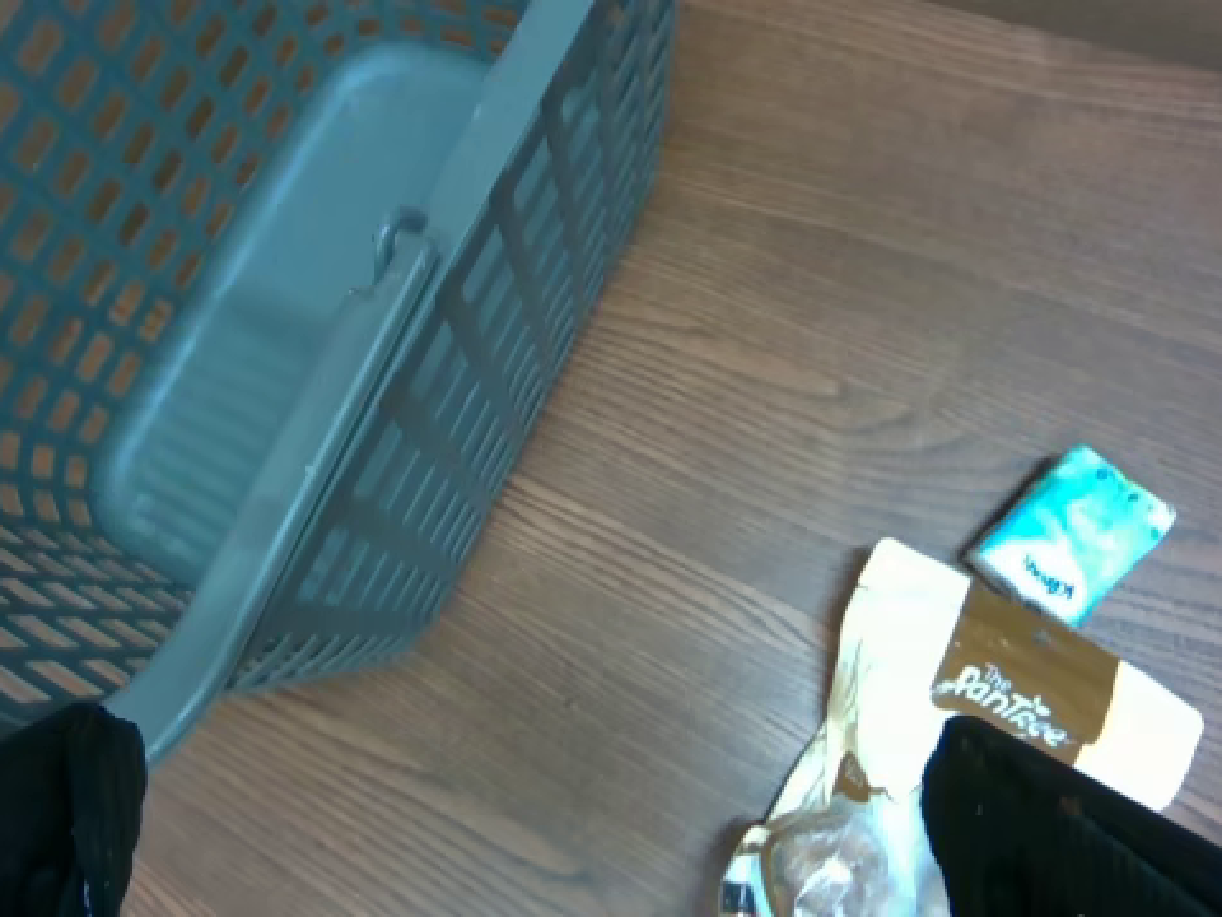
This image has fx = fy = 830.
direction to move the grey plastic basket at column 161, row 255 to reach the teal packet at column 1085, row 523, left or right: right
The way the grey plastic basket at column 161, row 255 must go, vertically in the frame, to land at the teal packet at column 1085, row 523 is down.
